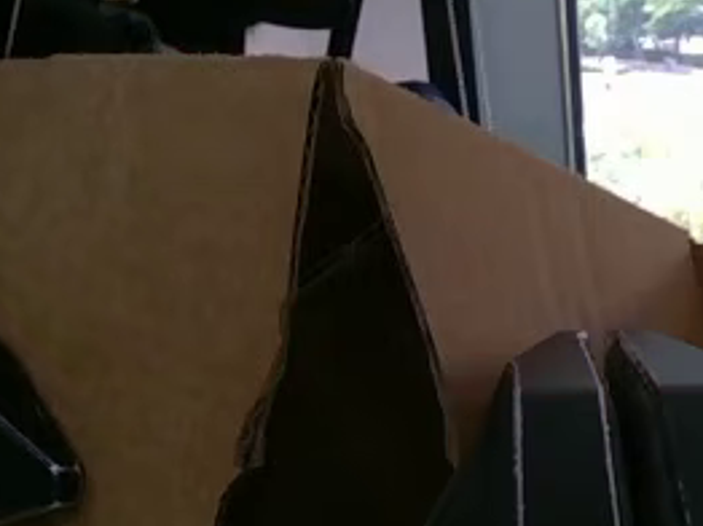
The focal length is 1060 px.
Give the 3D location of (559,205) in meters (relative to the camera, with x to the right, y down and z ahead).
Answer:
(0.023, -0.006, 0.116)

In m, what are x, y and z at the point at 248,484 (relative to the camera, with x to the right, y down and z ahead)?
(-0.010, 0.022, 0.104)

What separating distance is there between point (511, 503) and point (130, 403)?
0.06 meters

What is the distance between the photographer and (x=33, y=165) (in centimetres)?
14.5

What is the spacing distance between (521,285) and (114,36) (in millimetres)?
151

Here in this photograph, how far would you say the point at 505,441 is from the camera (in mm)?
74

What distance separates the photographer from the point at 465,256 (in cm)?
9.7

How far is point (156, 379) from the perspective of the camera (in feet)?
0.37

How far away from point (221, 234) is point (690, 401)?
0.05 m

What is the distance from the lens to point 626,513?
0.07m

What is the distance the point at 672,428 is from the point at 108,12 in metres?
0.19

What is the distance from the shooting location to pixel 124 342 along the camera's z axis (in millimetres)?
120

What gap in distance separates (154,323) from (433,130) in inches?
1.44

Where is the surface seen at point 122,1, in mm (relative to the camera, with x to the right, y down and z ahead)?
(-48, -56, 242)

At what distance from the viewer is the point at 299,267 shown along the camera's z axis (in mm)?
93

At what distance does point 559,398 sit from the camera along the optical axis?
0.08 meters

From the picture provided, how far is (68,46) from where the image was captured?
0.23 meters
